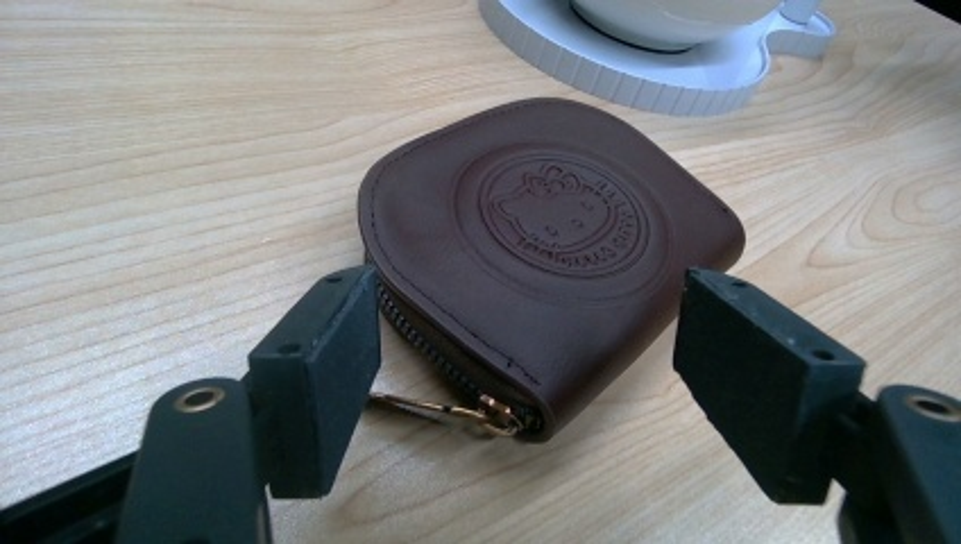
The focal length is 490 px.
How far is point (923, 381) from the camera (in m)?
0.17
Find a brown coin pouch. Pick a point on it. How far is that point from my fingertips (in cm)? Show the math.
Where the fingertips would meet: at (522, 305), depth ≈ 11.4 cm
Brown coin pouch: at (538, 223), depth ≈ 13.6 cm
Forward = object depth - fingertip depth = 13.6 - 11.4 = 2.2 cm
Right of the fingertips ≈ 0.6 cm
Down from the fingertips ≈ -2.1 cm
Total distance = sqrt(forward^2 + right^2 + down^2) = sqrt(2.2^2 + 0.6^2 + (-2.1)^2) = 3.1 cm
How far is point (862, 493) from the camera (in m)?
0.06
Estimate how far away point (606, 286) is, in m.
0.13
